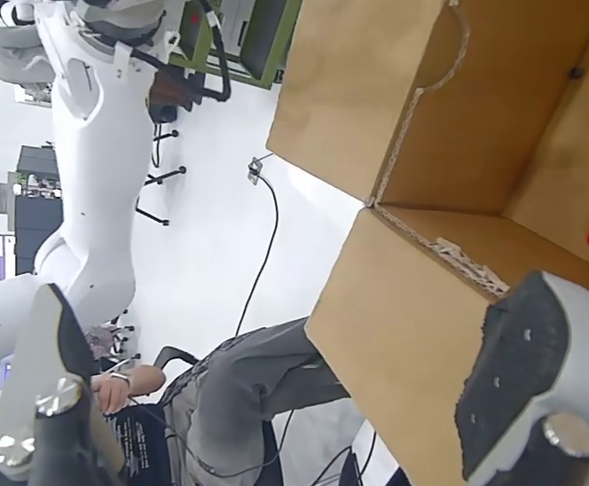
Q: So which is further, the spot at (438, 100) or the spot at (259, 100)?
A: The spot at (259, 100).
Q: Which is closer: the spot at (562, 94), the spot at (247, 180)?
A: The spot at (562, 94).
Q: What is the distance between the camera and the spot at (403, 70)? Round it.
A: Approximately 29 cm.
